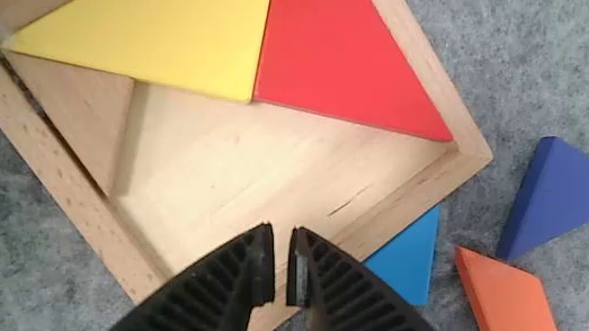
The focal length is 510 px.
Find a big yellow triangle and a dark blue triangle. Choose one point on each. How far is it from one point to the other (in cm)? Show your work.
Big yellow triangle: at (183, 15), depth ~ 14.9 cm
Dark blue triangle: at (563, 193), depth ~ 18.5 cm
Gap across the image ~ 14.0 cm
Depth gap = 18.5 - 14.9 = 3.6 cm
Total distance = sqrt(gap across the image**2 + depth gap**2) = sqrt(14.0**2 + 3.6**2) = 14.5 cm
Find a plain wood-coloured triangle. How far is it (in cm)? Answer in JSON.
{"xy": [80, 114], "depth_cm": 14.6}
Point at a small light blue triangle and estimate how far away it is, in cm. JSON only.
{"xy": [407, 261], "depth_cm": 16.7}
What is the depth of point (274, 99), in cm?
15.6
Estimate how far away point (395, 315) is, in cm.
9.8
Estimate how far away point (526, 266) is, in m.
0.191
